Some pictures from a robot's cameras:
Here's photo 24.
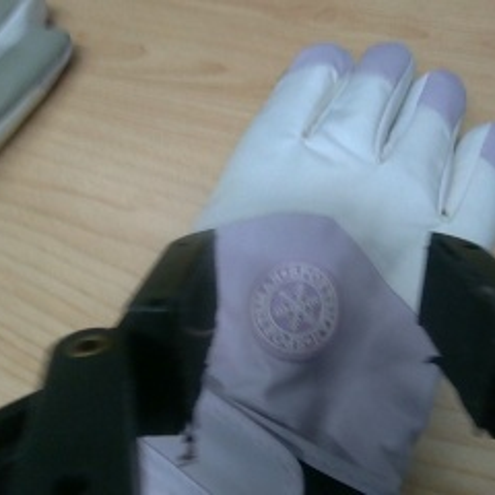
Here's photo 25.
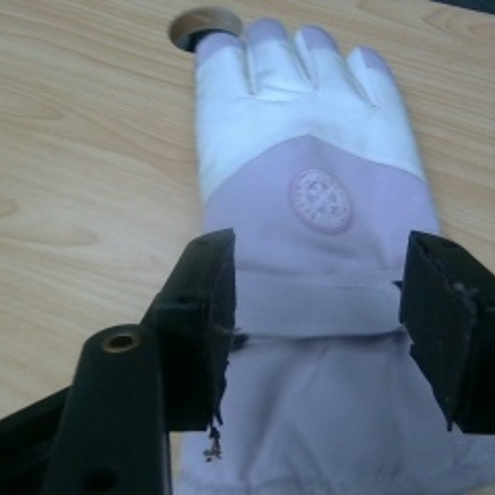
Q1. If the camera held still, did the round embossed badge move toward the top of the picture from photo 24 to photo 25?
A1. yes

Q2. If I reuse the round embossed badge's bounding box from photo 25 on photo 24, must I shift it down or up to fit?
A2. down

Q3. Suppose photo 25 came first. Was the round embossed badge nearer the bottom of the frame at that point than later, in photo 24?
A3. no

